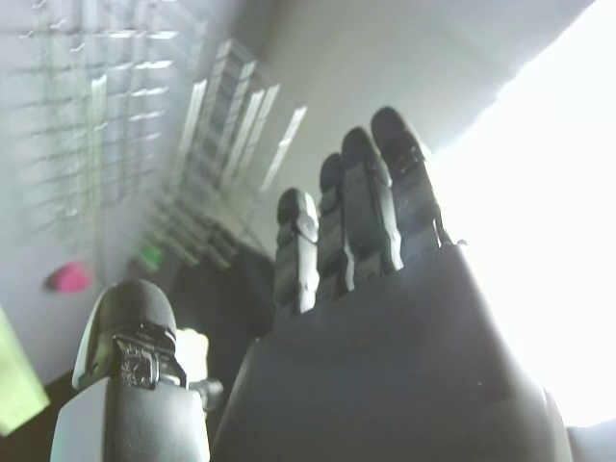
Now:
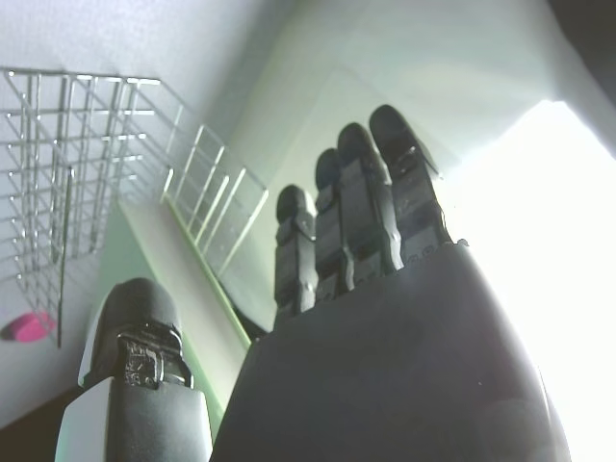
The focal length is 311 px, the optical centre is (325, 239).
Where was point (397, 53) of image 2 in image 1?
out of view
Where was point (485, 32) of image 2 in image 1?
out of view
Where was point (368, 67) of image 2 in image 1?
out of view
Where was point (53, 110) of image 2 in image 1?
[71, 31]
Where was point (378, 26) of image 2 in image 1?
out of view
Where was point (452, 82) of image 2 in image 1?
out of view
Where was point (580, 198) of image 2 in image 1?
out of view
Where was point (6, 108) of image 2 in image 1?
[23, 27]
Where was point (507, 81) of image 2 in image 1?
out of view
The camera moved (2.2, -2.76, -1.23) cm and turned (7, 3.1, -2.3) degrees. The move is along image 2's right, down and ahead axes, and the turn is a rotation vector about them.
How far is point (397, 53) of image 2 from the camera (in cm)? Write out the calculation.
Match in image 1: out of view, so can't triangulate
Estimated depth ≈ 33.6 cm
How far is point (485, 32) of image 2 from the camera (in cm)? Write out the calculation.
Match in image 1: out of view, so can't triangulate
Estimated depth ≈ 30.4 cm
